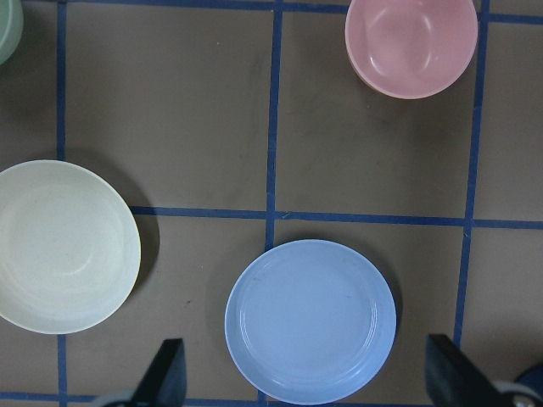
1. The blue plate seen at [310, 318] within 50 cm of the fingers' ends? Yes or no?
yes
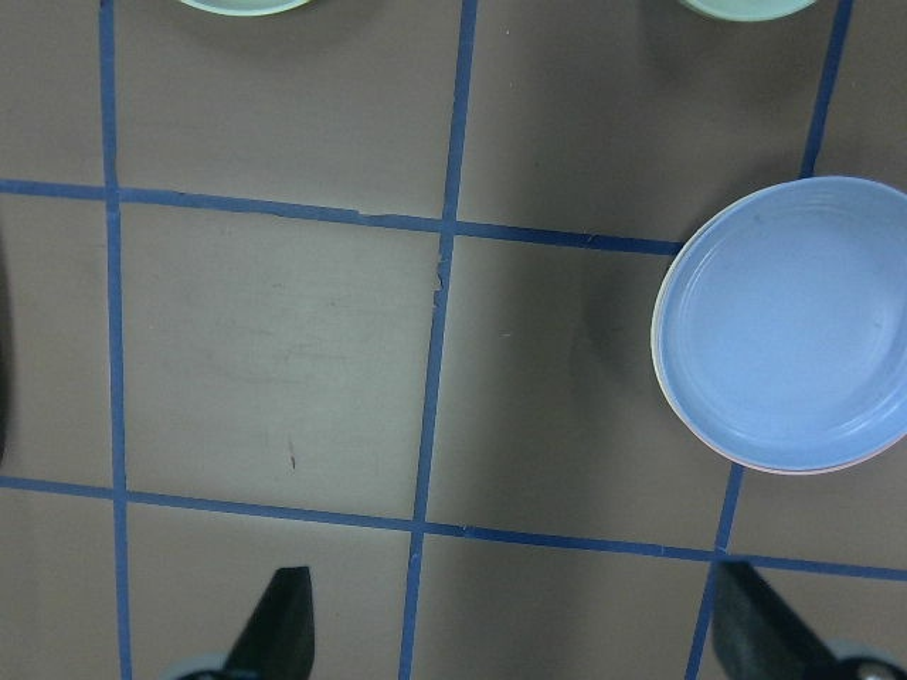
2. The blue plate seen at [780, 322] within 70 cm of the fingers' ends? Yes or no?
yes
